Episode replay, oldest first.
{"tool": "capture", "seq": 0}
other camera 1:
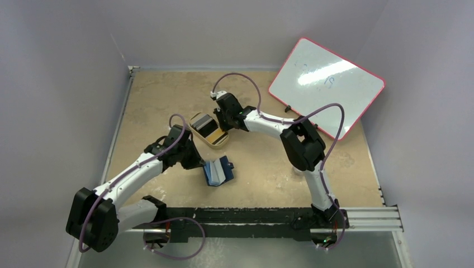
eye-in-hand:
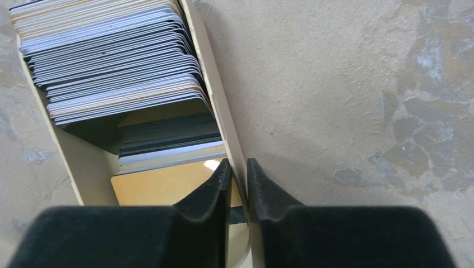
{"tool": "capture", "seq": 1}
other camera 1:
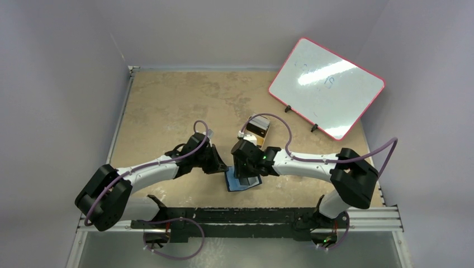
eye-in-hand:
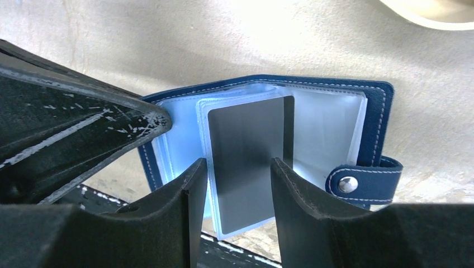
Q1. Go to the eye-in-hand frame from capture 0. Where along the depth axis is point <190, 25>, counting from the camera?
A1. around 12.7 cm

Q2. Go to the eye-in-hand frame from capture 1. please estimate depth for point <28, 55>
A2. around 10.4 cm

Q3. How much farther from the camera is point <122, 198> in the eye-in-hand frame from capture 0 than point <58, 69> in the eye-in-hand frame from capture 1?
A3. 5.6 cm

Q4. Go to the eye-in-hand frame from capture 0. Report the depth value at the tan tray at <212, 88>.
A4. around 13.2 cm

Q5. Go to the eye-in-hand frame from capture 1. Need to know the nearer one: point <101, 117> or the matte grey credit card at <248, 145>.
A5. point <101, 117>

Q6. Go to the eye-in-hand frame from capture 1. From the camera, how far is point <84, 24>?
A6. around 17.6 cm

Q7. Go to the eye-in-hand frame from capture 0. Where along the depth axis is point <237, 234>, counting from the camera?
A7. around 18.0 cm

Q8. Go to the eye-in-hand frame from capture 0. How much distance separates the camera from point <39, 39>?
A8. around 12.7 cm

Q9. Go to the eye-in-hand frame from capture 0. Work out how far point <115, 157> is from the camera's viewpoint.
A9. around 17.5 cm

